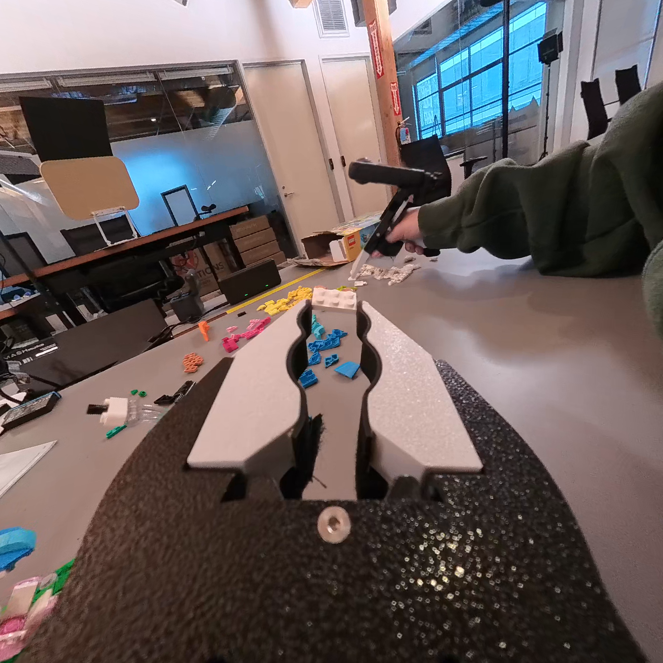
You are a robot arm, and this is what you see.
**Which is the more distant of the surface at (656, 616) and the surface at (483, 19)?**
The surface at (483, 19).

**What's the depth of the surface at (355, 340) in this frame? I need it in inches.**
12.9 inches.

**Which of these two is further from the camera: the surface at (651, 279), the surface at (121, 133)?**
The surface at (121, 133).

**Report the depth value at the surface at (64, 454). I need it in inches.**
11.2 inches.

